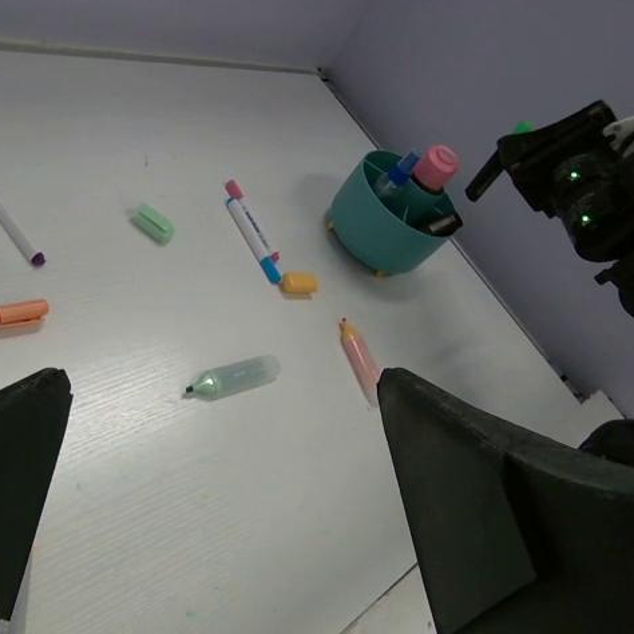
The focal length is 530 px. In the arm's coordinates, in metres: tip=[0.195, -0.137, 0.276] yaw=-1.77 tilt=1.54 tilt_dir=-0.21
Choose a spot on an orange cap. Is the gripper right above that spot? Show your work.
Orange cap: pixel (20, 313)
Where the gripper would land: (65, 570)
Gap right in the image ≈ -0.073 m
Gap up in the image ≈ 0.178 m
Image right, in the arm's axes = (cos(yaw), sin(yaw)) = (cos(-1.77), sin(-1.77)) = (-0.198, -0.980)
Image up, in the arm's axes = (-sin(yaw), cos(yaw)) = (0.980, -0.198)
Move = gap right × image right + gap up × image up = -0.073 × (-0.198, -0.980) + 0.178 × (0.980, -0.198) = (0.189, 0.036) m
Target = tip + move = (0.195, -0.137) + (0.189, 0.036) = (0.384, -0.101) m
Length of the move = √(0.189² + 0.036²) = 0.192 m
Lined up (within 0.02 m)? 0.192 ≥ 0.02, so no
